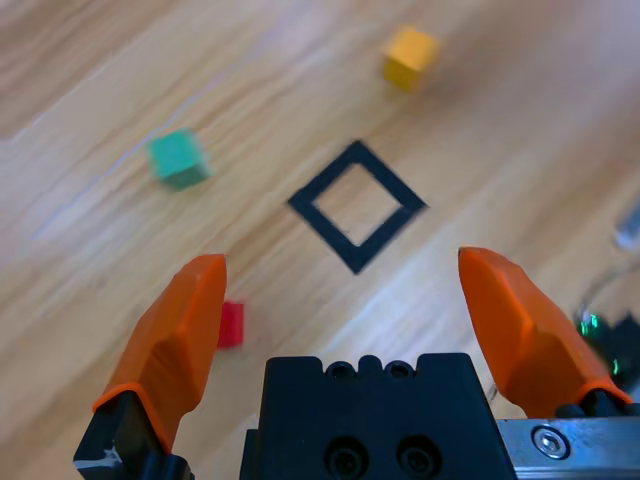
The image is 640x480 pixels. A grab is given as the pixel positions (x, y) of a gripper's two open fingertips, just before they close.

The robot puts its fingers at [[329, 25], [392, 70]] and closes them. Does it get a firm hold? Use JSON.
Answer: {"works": false, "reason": "finger_hits_object"}

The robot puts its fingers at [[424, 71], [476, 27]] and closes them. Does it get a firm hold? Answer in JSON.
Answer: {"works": false, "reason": "finger_hits_object"}

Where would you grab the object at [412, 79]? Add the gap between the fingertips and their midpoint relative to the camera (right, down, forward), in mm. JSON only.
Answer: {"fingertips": [[382, 52], [431, 79]], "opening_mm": 60, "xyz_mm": [93, -188, 414]}

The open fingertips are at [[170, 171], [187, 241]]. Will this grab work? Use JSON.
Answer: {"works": false, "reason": "finger_hits_object"}

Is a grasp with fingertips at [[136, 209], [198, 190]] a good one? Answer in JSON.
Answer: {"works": false, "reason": "slips"}

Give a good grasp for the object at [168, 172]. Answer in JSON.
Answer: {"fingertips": [[155, 176], [214, 152]]}

